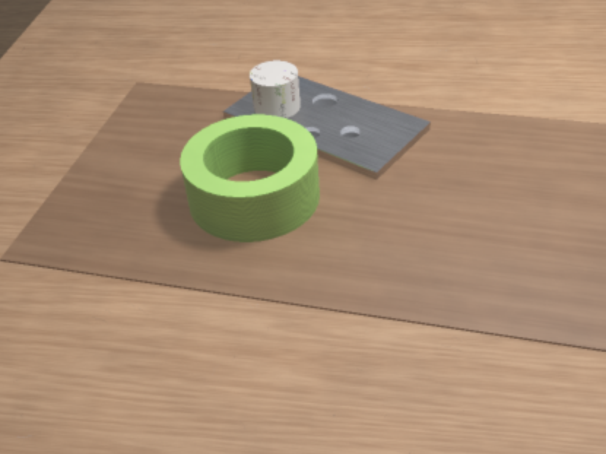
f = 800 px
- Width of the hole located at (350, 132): 19 millimetres
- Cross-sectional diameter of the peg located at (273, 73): 46 millimetres
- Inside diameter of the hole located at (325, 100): 25 millimetres
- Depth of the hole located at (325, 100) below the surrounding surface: 5 millimetres
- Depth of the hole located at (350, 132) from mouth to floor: 7 millimetres
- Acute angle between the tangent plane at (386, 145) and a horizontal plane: 0 deg
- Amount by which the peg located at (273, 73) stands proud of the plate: 38 millimetres
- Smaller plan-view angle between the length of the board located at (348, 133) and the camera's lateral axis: 37 deg
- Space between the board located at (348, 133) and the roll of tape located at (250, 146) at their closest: 21 millimetres
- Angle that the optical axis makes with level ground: 42 deg
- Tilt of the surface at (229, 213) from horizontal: 90 deg
